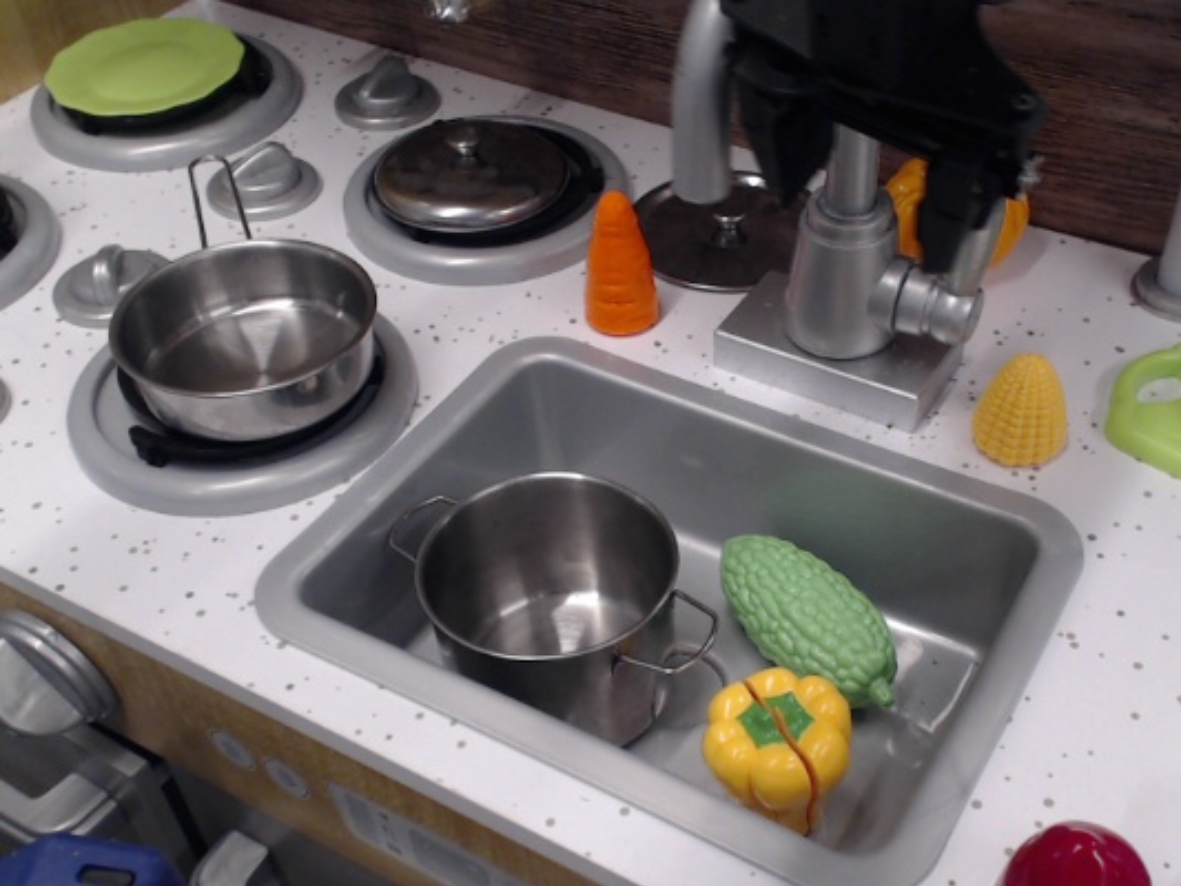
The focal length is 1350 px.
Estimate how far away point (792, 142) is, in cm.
41.2
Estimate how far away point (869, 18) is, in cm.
33.1
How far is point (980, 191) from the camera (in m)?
0.36
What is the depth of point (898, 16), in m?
0.33
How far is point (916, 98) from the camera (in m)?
0.35
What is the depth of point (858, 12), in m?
0.33
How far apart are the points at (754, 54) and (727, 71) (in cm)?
0.9
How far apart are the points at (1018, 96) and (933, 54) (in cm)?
2.6
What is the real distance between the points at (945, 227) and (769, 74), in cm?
6.6
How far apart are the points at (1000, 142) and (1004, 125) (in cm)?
1.2
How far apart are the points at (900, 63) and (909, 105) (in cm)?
2.2
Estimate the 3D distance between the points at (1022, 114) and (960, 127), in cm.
1.9
